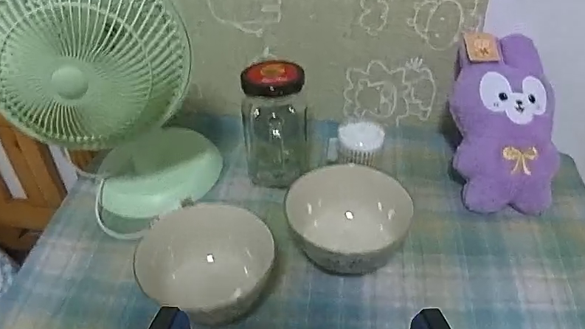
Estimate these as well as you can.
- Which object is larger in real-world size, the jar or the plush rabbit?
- The plush rabbit.
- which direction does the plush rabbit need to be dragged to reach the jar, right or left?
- Left.
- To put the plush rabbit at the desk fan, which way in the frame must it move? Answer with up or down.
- Up.
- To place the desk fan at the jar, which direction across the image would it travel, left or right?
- Right.
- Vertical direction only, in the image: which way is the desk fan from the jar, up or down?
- Up.
